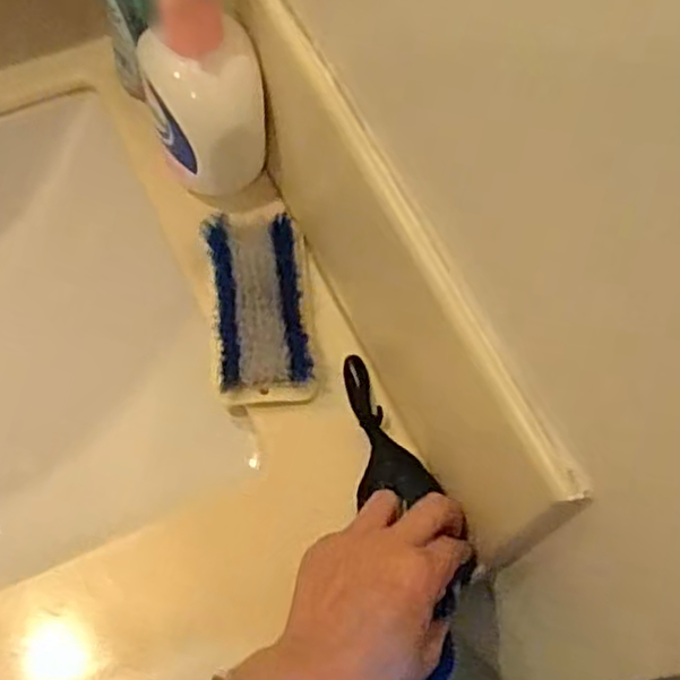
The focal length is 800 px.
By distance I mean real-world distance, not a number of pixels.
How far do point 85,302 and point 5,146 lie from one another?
0.153 meters

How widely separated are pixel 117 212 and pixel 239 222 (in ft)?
0.677

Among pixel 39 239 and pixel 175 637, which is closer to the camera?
pixel 175 637

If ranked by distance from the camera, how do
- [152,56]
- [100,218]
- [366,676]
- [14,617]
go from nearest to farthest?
1. [366,676]
2. [14,617]
3. [152,56]
4. [100,218]

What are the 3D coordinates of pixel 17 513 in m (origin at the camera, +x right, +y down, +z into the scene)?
(-0.308, 0.165, 0.739)

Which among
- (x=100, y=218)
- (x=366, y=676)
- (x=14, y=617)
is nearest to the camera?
(x=366, y=676)

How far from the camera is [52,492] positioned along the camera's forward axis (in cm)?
73.9

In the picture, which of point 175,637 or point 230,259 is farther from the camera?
point 230,259

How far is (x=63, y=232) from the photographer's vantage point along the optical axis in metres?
0.725

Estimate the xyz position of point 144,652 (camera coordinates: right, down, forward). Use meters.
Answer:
(-0.117, 0.187, 0.464)

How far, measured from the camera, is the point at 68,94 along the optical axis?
65.8 centimetres

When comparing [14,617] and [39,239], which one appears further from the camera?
[39,239]

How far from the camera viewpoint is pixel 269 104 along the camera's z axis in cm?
53.3

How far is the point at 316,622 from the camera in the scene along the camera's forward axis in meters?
0.401

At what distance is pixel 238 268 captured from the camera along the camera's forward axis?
0.536 metres

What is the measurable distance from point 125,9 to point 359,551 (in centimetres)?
38.9

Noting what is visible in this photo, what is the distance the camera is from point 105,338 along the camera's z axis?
0.743 m

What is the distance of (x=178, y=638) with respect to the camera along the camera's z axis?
1.546 ft

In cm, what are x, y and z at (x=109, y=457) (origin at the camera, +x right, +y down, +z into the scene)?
(-21.7, 11.0, 73.7)

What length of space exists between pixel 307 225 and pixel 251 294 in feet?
0.242

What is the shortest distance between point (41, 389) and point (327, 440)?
36.9 centimetres

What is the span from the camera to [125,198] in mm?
711

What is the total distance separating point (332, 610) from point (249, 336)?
0.187m
